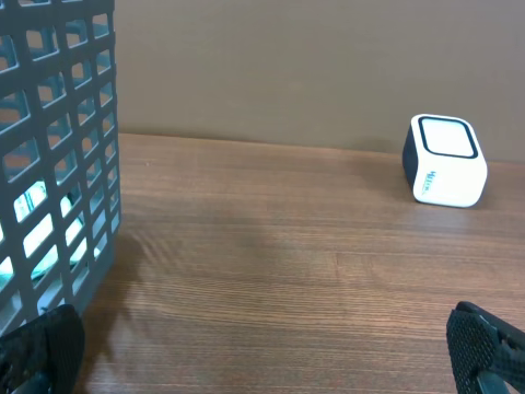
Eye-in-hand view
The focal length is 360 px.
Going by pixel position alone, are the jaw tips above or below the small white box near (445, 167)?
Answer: Below
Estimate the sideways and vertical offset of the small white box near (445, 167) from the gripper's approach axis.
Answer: Right: 231 mm; down: 96 mm
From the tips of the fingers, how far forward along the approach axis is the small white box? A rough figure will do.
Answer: Roughly 361 mm
